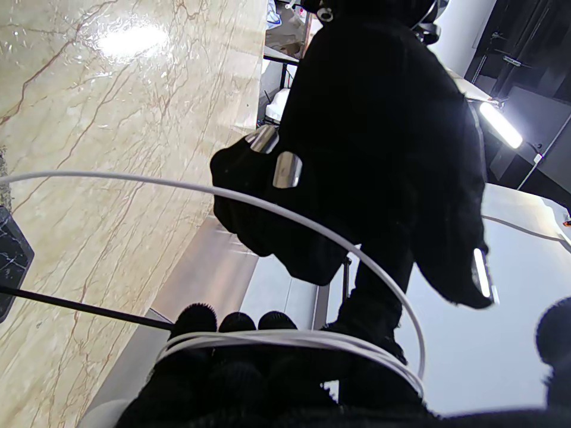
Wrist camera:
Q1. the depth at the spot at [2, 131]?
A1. 0.22 m

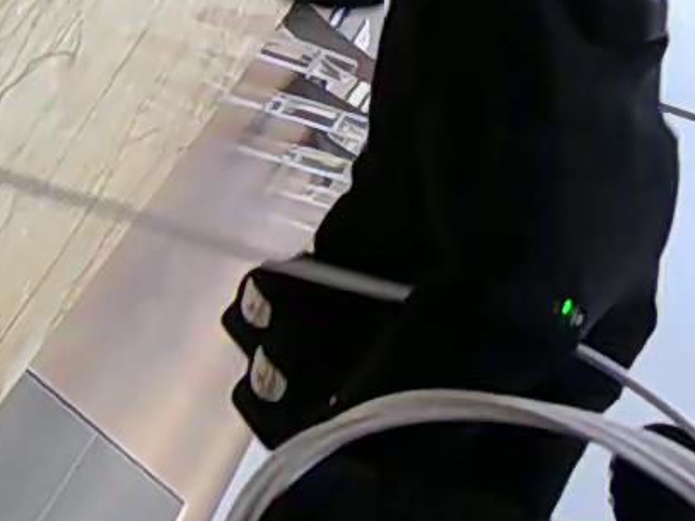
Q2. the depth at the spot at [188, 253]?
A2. 0.77 m

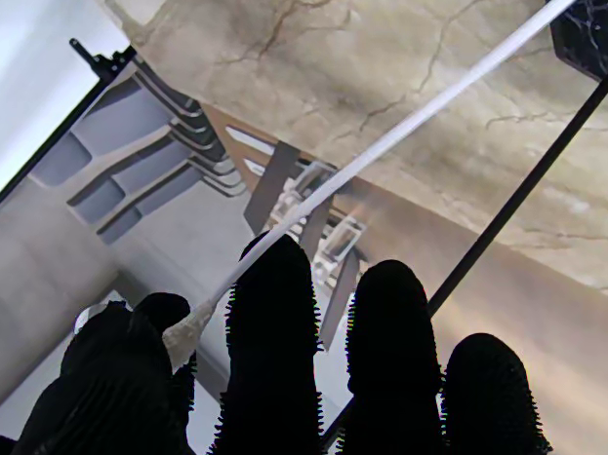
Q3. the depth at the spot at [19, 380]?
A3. 0.76 m

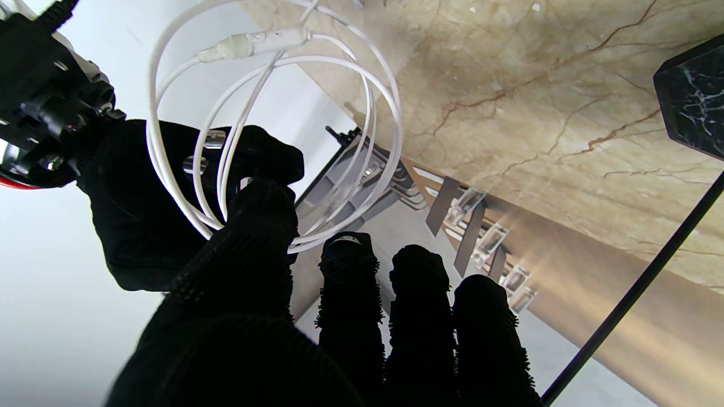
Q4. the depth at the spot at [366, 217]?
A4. 0.87 m

